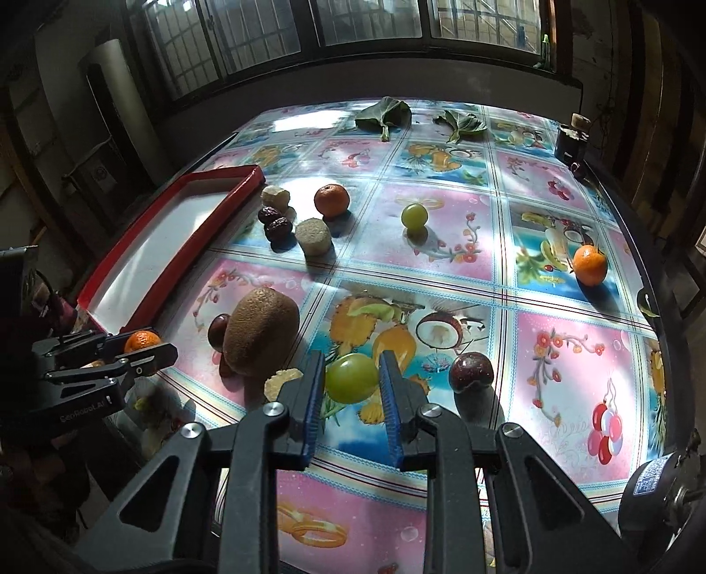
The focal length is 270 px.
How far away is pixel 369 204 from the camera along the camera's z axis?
0.928 ft

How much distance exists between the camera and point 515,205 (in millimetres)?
250

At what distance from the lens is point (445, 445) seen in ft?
0.206

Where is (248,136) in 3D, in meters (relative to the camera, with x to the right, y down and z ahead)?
(-0.246, -0.376, 0.549)

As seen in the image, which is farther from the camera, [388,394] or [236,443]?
[388,394]

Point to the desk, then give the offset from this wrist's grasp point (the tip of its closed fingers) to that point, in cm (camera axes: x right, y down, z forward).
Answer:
(574, 353), offset (16.4, 1.0, 1.6)

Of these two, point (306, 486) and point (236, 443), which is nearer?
point (236, 443)

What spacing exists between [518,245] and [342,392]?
0.210 meters

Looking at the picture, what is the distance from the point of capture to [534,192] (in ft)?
0.862

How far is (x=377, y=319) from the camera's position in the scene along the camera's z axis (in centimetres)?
19.6

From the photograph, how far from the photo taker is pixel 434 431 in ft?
0.231

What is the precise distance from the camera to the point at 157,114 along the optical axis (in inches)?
51.94

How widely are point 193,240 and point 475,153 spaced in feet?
1.290

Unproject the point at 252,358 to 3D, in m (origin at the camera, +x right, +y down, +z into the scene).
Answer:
(-0.061, 0.042, 0.160)

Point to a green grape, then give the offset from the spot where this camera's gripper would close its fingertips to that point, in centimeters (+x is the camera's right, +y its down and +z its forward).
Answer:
(352, 378), offset (0.0, 0.1, -1.7)

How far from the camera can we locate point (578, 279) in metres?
0.181

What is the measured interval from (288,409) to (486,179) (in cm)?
33.6

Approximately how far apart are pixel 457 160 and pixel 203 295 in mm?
357

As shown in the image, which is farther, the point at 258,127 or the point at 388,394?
the point at 258,127
